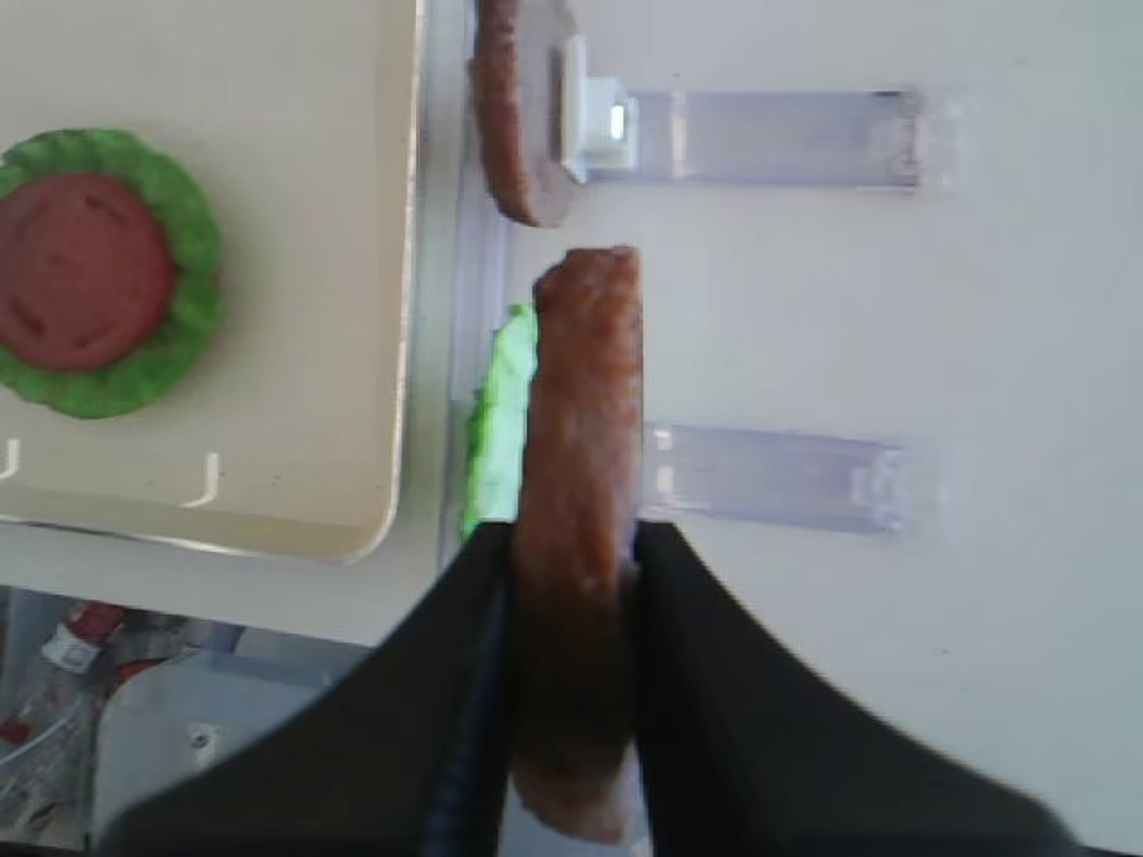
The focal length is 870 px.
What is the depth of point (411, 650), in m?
0.084
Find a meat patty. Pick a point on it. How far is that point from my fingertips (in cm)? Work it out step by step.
Where the fingertips would meet: at (573, 578), depth ≈ 12.2 cm
Meat patty: at (574, 566), depth ≈ 9.6 cm
Forward = object depth - fingertip depth = 9.6 - 12.2 = -2.6 cm
Right of the fingertips ≈ 0.0 cm
Down from the fingertips ≈ -0.7 cm
Straight-line distance = √(forward² + right² + down²) = √((-2.6)² + 0.0² + (-0.7)²) = 2.7 cm
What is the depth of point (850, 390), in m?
0.317
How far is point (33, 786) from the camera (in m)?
1.115
